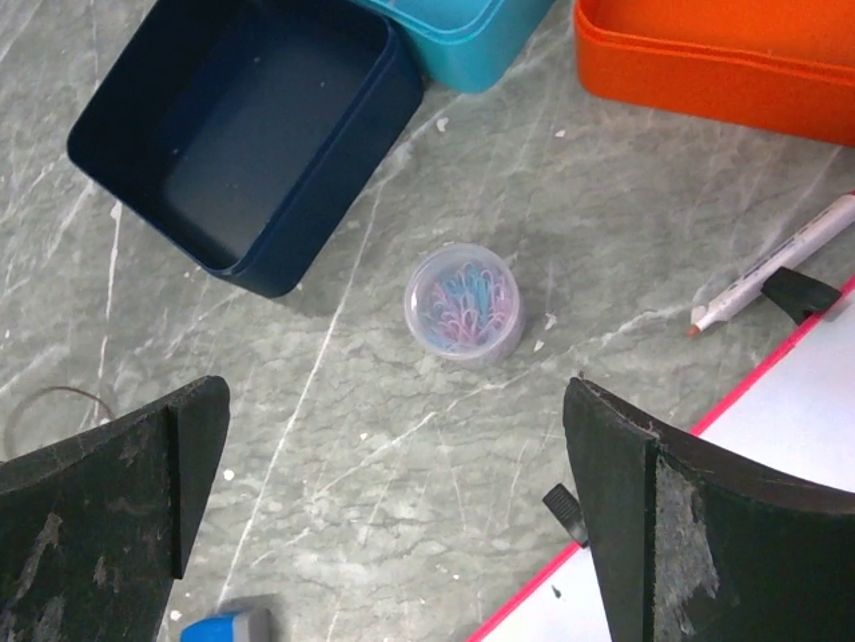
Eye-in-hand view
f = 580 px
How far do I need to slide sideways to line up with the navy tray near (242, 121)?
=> The side-to-side move that centers the gripper on the navy tray near (242, 121) is 0.123 meters to the left.
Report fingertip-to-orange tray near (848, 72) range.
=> The gap from the gripper tips to the orange tray near (848, 72) is around 0.263 meters.
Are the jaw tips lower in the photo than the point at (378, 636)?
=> No.
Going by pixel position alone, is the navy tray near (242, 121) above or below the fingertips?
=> In the photo, the navy tray near (242, 121) is above the fingertips.
